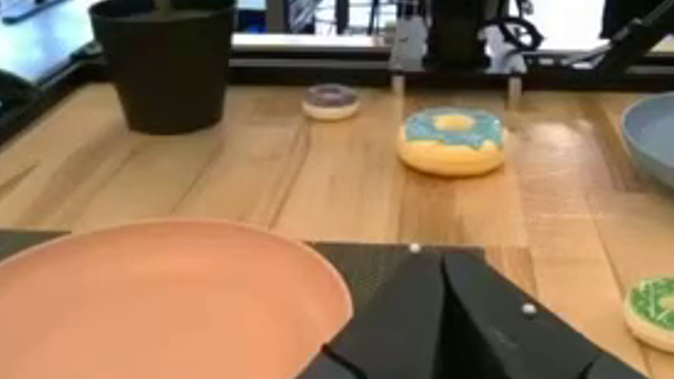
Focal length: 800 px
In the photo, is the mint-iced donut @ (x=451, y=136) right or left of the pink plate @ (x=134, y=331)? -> Right
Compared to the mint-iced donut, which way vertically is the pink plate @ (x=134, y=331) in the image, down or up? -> Down
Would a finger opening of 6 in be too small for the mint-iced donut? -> Nope
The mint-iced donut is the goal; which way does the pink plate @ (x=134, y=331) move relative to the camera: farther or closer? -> Farther
